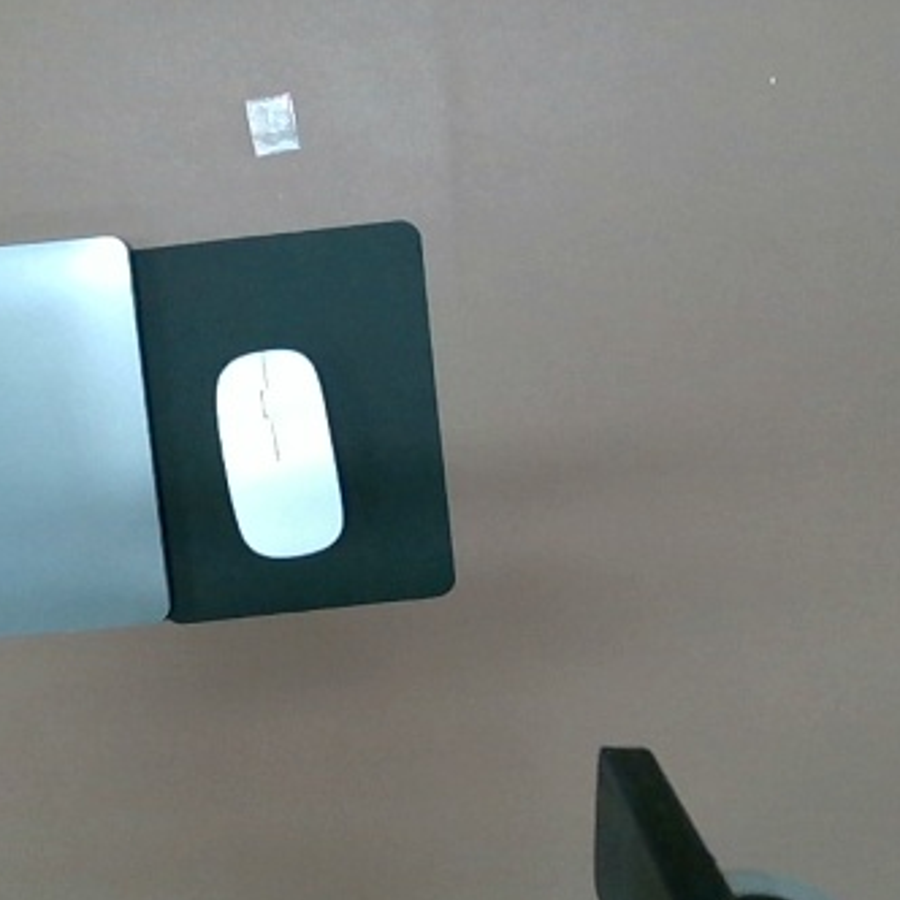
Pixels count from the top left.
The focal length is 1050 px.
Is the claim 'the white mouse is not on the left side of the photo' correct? No.
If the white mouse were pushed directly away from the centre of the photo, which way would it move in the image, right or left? Left.
